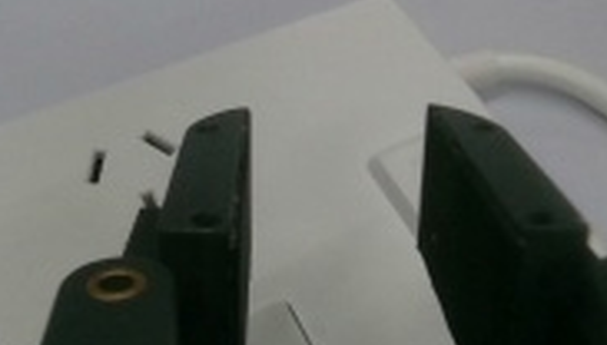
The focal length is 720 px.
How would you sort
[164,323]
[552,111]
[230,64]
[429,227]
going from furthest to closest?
[552,111], [230,64], [429,227], [164,323]

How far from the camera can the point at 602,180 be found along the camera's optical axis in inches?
7.17

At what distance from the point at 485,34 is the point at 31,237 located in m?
0.136

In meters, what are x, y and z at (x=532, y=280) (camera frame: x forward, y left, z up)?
(0.076, -0.023, -0.011)

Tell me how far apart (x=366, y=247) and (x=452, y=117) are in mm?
47

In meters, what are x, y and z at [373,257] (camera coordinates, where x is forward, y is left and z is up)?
(0.139, -0.013, -0.016)

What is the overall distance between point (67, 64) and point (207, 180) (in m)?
0.121

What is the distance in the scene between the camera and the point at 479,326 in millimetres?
86

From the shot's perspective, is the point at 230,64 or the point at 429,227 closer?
the point at 429,227

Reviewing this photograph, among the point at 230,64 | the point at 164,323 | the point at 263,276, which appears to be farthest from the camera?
the point at 230,64

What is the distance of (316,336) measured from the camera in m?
0.130

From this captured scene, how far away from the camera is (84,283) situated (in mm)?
72

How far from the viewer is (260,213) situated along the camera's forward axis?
0.143m

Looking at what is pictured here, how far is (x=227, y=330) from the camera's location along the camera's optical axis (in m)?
0.080

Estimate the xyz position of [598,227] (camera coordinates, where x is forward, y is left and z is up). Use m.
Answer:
(0.175, -0.069, -0.013)

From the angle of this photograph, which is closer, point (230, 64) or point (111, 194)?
point (111, 194)

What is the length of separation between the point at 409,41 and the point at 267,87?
37 mm

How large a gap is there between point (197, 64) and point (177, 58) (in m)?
0.034

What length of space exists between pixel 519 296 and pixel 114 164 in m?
0.094

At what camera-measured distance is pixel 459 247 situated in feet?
0.301

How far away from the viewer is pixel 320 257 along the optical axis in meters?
0.139

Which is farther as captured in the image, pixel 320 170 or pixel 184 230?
pixel 320 170

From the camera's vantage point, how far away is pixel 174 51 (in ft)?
0.643
